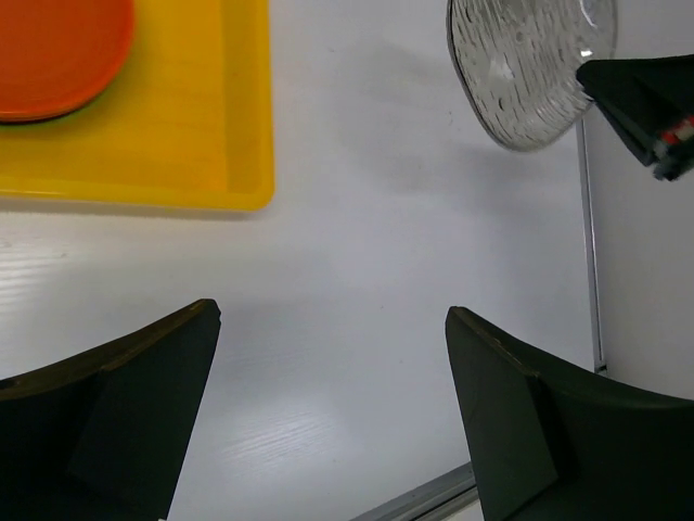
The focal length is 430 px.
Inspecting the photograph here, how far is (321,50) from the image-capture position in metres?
0.402

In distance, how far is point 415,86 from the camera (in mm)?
471

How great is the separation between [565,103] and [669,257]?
50.3cm

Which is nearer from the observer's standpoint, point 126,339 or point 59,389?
point 59,389

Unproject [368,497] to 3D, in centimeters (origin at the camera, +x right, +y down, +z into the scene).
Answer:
(2.0, 22.5, 40.8)

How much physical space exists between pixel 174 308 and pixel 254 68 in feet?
0.605

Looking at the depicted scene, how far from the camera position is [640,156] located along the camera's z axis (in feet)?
0.998

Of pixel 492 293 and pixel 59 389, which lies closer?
pixel 59 389

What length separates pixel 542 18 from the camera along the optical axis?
0.966 feet

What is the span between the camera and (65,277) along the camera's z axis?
27.8cm

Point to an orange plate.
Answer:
(54, 49)

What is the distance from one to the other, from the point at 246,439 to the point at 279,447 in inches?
1.24

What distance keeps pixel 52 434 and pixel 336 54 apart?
0.415m

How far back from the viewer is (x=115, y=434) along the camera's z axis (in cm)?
8.6

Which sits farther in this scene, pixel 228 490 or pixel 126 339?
pixel 228 490

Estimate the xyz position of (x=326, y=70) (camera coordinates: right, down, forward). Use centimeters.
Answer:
(-1.9, -18.5, 40.4)

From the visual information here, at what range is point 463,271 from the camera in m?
0.502

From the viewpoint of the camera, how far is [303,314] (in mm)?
377
